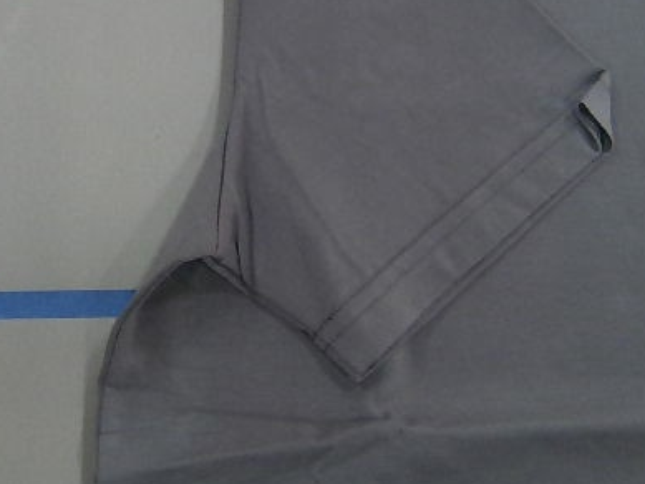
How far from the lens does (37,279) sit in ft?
0.902

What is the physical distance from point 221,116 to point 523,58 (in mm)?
132

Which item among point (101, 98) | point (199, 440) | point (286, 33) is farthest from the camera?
point (286, 33)

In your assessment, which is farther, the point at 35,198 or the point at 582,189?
the point at 582,189

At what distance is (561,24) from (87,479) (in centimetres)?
26.8

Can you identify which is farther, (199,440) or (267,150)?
(267,150)

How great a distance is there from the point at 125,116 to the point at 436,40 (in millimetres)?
135

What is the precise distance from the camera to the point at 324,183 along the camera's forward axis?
0.999ft

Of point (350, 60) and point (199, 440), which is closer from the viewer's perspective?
point (199, 440)

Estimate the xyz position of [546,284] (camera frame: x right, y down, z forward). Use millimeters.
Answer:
(86, 16, 310)

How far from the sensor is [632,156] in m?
0.332

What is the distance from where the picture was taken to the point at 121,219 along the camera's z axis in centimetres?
28.6

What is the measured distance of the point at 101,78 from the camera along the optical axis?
11.73 inches

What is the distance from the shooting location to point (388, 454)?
0.282m

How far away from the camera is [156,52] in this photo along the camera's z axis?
30.5cm

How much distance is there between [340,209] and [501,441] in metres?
0.103

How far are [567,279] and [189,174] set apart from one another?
0.500ft

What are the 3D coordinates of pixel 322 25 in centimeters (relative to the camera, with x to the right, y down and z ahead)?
(0.0, -9.1, 32.2)

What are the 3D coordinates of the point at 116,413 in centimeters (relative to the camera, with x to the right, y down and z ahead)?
(-7.2, 6.0, 26.9)

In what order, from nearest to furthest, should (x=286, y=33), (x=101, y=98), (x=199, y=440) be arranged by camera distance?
1. (x=199, y=440)
2. (x=101, y=98)
3. (x=286, y=33)

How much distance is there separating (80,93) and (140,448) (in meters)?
0.137

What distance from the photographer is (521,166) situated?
0.321m

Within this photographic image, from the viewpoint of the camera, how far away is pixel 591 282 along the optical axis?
31.4 centimetres
